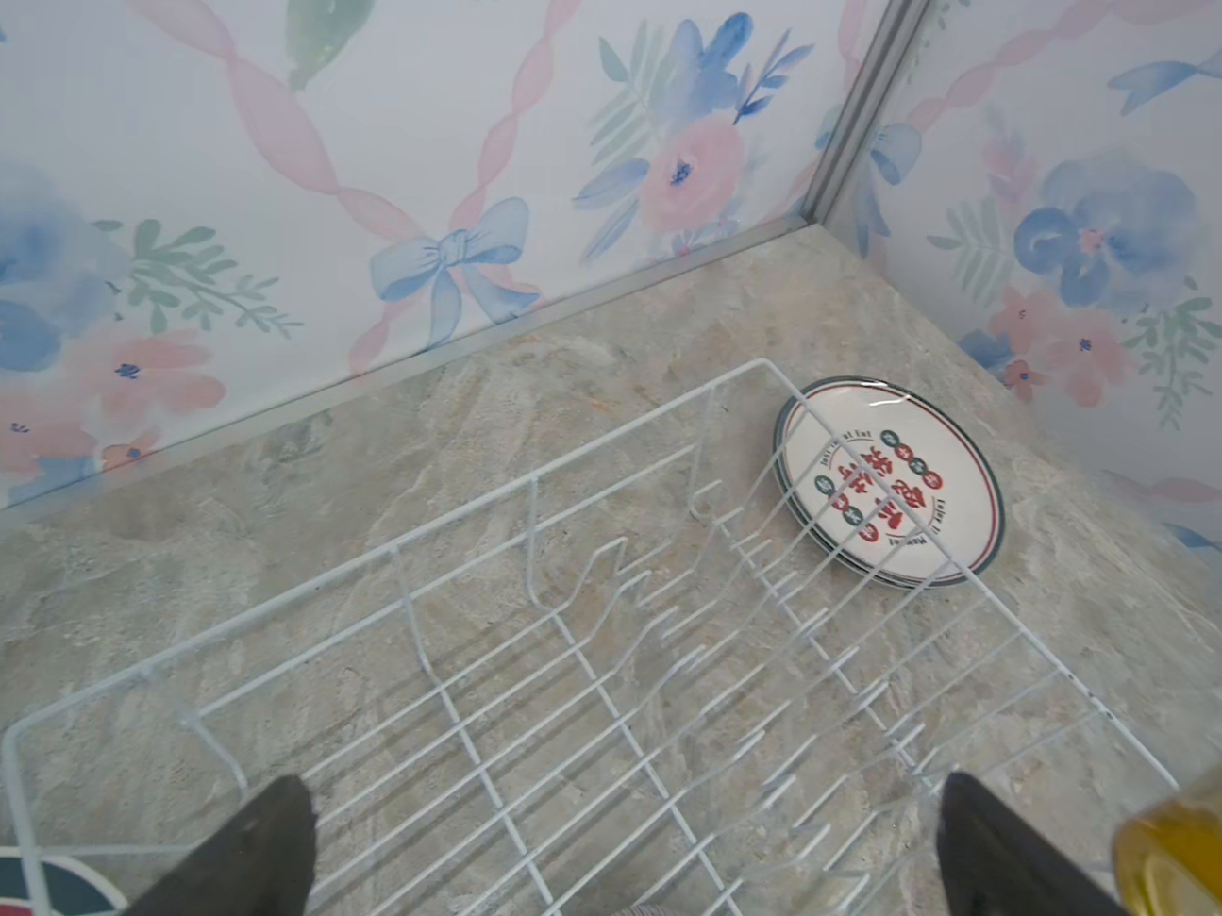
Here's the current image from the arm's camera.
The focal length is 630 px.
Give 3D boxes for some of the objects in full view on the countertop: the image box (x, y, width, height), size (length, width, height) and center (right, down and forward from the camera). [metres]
- white plate with red pattern: [773, 376, 232, 212]; [0.206, 0.192, 0.114]; [0.236, -0.004, 0.509] m

